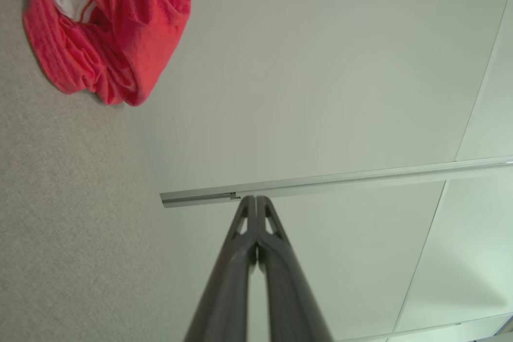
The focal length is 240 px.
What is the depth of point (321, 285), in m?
1.085
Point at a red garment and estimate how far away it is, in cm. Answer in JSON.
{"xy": [104, 56], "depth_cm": 23.4}
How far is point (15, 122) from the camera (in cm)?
16.4
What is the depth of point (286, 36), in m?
0.593
